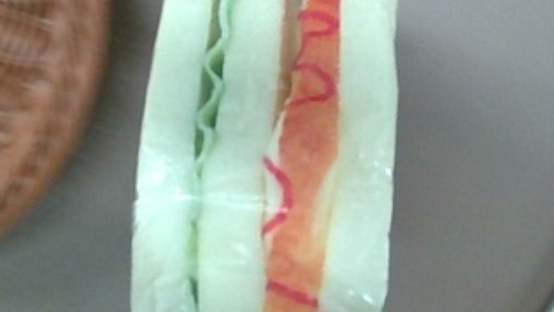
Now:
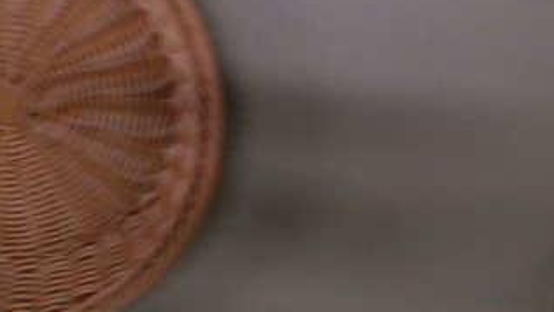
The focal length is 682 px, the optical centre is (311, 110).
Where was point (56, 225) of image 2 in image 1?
out of view
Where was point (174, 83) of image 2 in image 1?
[57, 0]
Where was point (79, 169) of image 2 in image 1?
out of view
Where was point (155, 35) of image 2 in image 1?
out of view
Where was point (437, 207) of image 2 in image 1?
hidden
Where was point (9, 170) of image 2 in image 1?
out of view
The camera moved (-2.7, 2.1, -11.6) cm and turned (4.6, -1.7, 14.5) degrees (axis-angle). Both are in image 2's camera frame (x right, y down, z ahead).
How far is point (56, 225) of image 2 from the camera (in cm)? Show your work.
Same point in image 1: out of view, so can't triangulate
Depth by eye ≈ 45.9 cm
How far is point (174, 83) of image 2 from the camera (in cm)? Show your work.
Same point in image 1: (57, 0)
Lens distortion: small
Without the rotation = (57, 0) rotated by (-4.6, 1.7, -14.5) degrees = (69, 119)
Parallax in x = 69 - 174 = -105 px
Pixels from centre = 69 - 311 = -242 px
Depth = (focal length × move right - pixels from centre × move ahead) / parallax = (682 × (-2.7) - (-242) × (-11.6)) / (-105) = (-1841.4 - 2807.2) / (-105) = -4648.6 / (-105) = 44.3 cm
